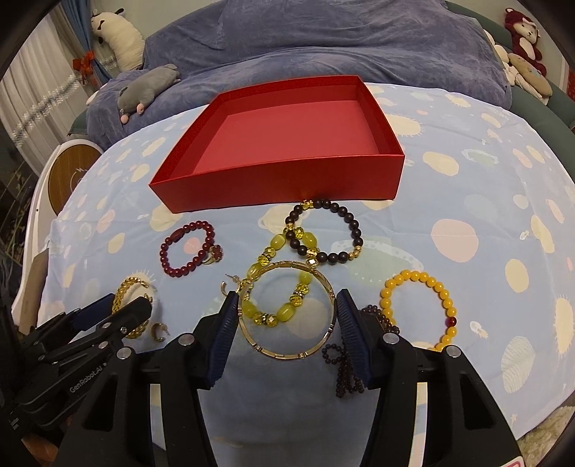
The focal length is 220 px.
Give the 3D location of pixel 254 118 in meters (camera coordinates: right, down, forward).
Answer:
(-0.056, -0.202, 0.323)

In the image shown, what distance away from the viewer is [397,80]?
2.022 feet

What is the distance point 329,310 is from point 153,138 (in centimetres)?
51.1

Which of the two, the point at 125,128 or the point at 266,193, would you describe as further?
the point at 125,128

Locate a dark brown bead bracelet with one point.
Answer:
(323,230)

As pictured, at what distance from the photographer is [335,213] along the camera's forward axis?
0.621 feet

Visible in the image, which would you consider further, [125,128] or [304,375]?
[125,128]

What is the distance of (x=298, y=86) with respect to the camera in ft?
0.990

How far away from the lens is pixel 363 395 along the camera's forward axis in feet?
0.363

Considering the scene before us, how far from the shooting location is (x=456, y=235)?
0.154 meters

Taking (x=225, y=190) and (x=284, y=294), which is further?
(x=225, y=190)

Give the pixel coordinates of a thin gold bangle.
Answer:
(288,313)

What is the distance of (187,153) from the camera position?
253 mm

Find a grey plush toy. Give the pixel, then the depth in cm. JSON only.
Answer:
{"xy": [151, 90], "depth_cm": 79.2}

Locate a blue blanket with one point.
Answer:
[323,47]

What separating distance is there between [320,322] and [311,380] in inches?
1.59

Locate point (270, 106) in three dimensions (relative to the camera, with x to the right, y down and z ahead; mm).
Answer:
(-31, -235, 336)

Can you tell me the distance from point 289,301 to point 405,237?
0.106 metres

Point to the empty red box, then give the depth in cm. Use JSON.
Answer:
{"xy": [280, 172], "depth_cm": 17.3}

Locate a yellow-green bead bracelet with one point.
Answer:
(277, 287)

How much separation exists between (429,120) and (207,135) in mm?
343

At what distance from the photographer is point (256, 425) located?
0.361 feet

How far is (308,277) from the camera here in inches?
6.30
